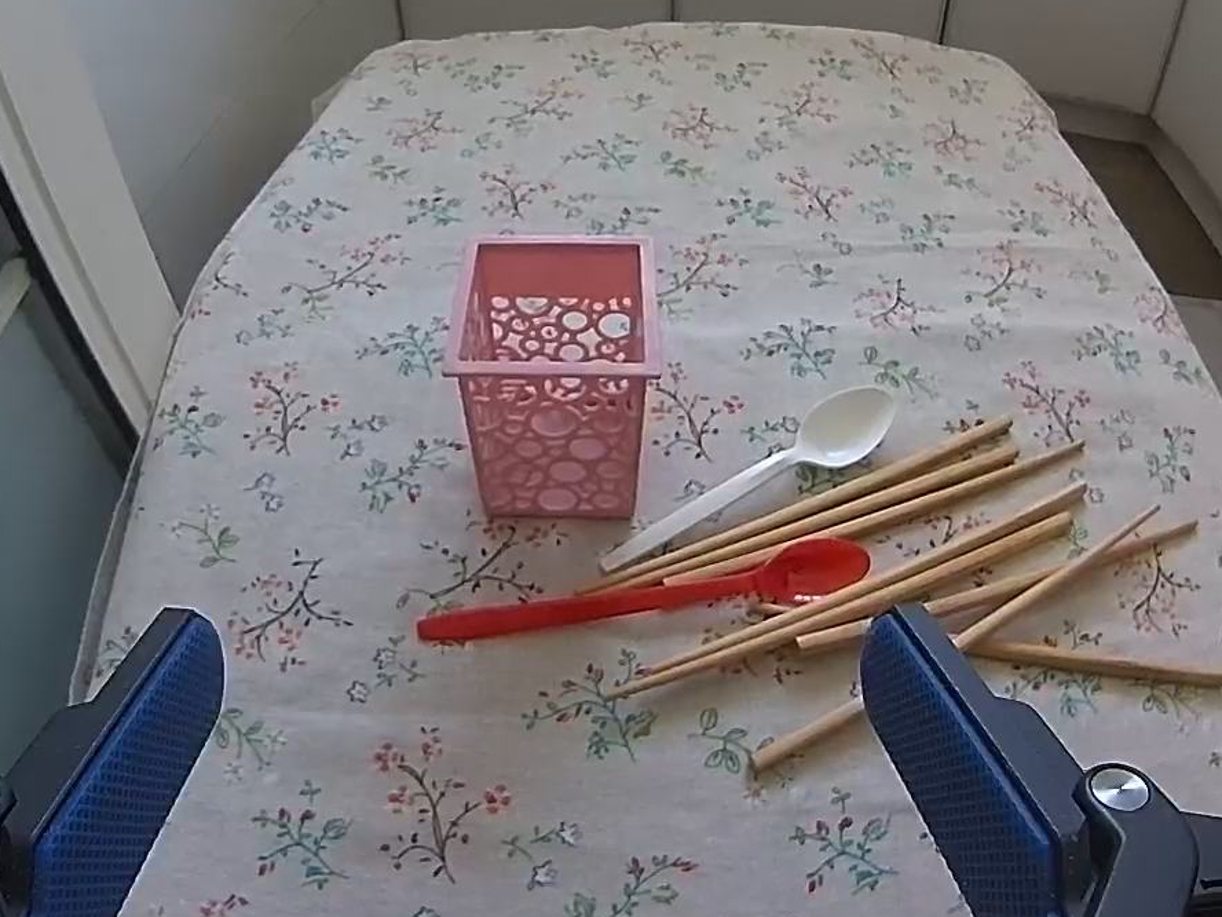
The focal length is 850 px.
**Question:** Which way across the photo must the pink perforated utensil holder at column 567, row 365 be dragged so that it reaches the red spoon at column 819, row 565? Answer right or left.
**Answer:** right

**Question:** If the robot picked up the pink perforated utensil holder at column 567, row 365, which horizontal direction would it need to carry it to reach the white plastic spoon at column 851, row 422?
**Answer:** right

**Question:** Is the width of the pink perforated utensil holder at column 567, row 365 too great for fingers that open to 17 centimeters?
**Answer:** nope

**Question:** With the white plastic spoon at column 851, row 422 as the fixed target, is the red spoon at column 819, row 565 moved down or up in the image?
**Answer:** up

